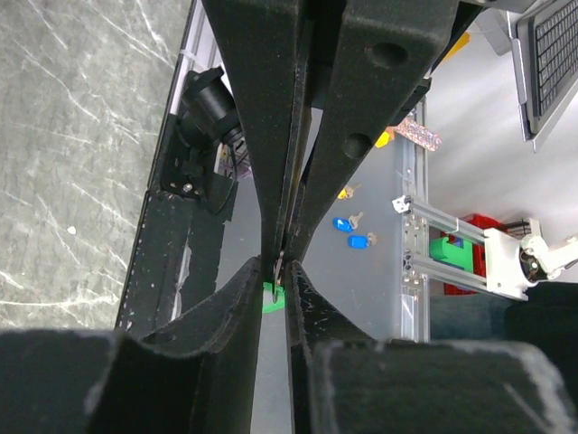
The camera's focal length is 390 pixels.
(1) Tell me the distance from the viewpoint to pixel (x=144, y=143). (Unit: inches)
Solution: Looks like 21.4 inches.
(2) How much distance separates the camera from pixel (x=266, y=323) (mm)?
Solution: It's roughly 584 millimeters from the lens.
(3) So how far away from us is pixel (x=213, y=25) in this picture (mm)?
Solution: About 88 millimeters from the camera.
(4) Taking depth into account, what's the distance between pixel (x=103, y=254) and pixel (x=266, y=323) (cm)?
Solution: They're about 24.9 centimeters apart.
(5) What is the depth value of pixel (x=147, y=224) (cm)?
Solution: About 51.7 centimeters from the camera.
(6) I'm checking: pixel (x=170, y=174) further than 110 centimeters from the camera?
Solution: no
